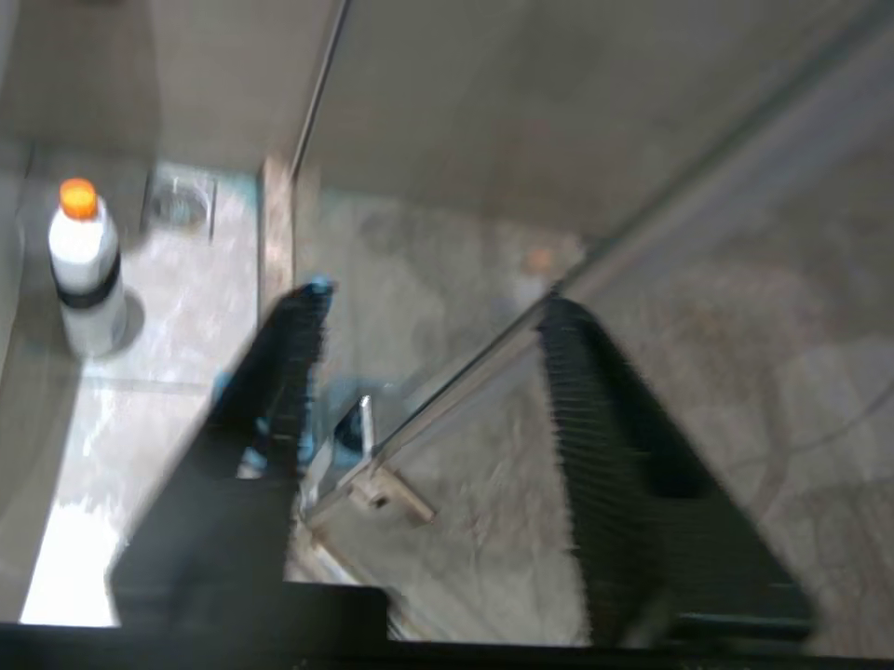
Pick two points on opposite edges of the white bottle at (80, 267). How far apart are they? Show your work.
Real size ~ 5.7 cm
Edge pixels: (53, 272), (119, 261)
Size in the image = sqrt((119 - 53)**2 + (272 - 261)**2) = 67 px
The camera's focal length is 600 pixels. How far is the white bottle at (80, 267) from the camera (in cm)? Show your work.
Distance = focal length * real size / size in the image = 600 * 5.7 / 67 = 51.0 cm
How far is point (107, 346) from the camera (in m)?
0.670
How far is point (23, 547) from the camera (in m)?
0.585
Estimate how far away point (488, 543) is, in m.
0.692
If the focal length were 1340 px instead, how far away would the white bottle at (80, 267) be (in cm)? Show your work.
Distance = focal length * real size / size in the image = 1340 * 5.7 / 67 = 114.0 cm
